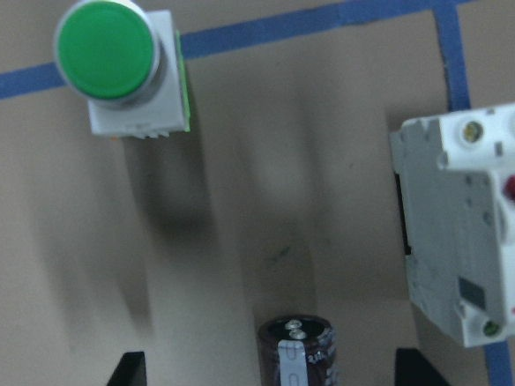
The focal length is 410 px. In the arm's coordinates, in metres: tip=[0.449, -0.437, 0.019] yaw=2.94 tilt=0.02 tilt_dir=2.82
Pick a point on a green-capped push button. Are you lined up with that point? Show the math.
Green-capped push button: pixel (104, 41)
Going straight down, the gripper lands at: (266, 359)
Offset right in the picture ~ -0.047 m
Offset up in the picture ~ 0.108 m
Picture right, in the arm's axes = (cos(yaw), sin(yaw)) = (cos(2.94), sin(2.94)) = (-0.980, 0.200)
Picture up, in the arm's axes = (-sin(yaw), cos(yaw)) = (-0.200, -0.980)
Move = offset right * picture right + offset up * picture up = -0.047 * (-0.980, 0.200) + 0.108 * (-0.200, -0.980) = (0.024, -0.115) m
Target = tip + move = (0.449, -0.437) + (0.024, -0.115) = (0.473, -0.552) m
Length of the move = sqrt(0.024**2 + (-0.115)**2) = 0.117 m
Lined up (within 0.02 m)? 0.117 >= 0.02, so no
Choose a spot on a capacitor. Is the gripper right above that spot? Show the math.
Capacitor: pixel (296, 344)
Going straight down, the gripper lands at: (266, 359)
Offset right in the picture ~ 0.011 m
Offset up in the picture ~ 0.008 m
Picture right, in the arm's axes = (cos(yaw), sin(yaw)) = (cos(2.94), sin(2.94)) = (-0.980, 0.200)
Picture up, in the arm's axes = (-sin(yaw), cos(yaw)) = (-0.200, -0.980)
Move = offset right * picture right + offset up * picture up = 0.011 * (-0.980, 0.200) + 0.008 * (-0.200, -0.980) = (-0.012, -0.006) m
Target = tip + move = (0.449, -0.437) + (-0.012, -0.006) = (0.437, -0.443) m
Length of the move = sqrt((-0.012)**2 + (-0.006)**2) = 0.013 m
Lined up (within 0.02 m)? 0.013 < 0.02, so yes
